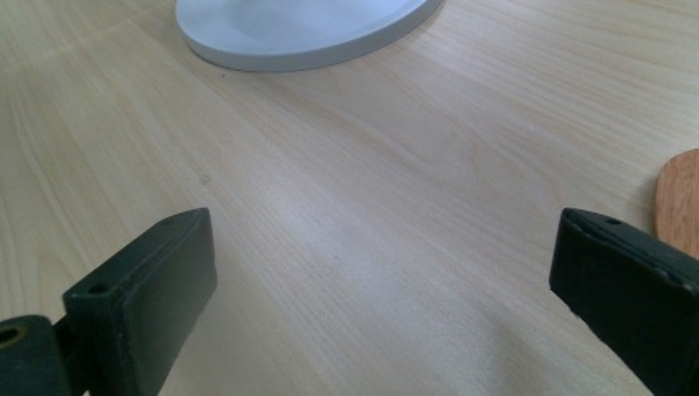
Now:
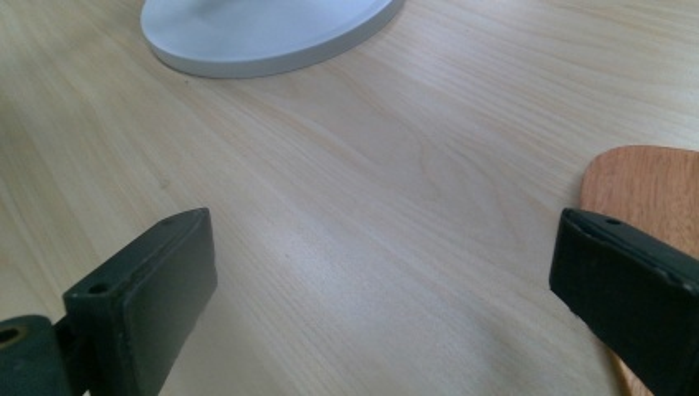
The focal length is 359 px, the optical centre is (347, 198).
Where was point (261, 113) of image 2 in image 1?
[301, 108]
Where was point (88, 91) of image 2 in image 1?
[124, 85]
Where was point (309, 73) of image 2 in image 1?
[350, 67]
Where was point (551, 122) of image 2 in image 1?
[613, 121]
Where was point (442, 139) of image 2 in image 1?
[495, 137]
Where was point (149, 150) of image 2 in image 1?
[188, 145]
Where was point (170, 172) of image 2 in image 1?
[210, 168]
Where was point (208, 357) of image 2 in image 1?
[257, 361]
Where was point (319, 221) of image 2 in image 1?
[367, 222]
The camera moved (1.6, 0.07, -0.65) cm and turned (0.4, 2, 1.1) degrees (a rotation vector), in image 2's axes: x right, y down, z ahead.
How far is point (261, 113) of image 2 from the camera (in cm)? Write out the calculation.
Match in image 1: (301, 108)
Lens distortion: small
With the camera's turn undone = (301, 108) rotated by (-0.4, -2, -1.1) degrees = (287, 111)
Disparity in x = 287 - 261 = 26 px
Pixels from centre = 287 - 347 = -60 px
Depth = (focal length · move right - pixels from centre · move ahead) / disparity = (359 · 1.6 - (-60) · (-0.65)) / 26 = (574.4 - 39) / 26 = 535.4 / 26 = 20.6 cm
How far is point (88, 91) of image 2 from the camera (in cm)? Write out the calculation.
Match in image 1: (124, 85)
Lens distortion: small
With the camera's turn undone = (124, 85) rotated by (-0.4, -2, -1.1) degrees = (105, 90)
Disparity in x = 105 - 88 = 17 px
Pixels from centre = 105 - 347 = -242 px
Depth = (focal length · move right - pixels from centre · move ahead) / disparity = (359 · 1.6 - (-242) · (-0.65)) / 17 = (574.4 - 157.3) / 17 = 417.1 / 17 = 24.5 cm
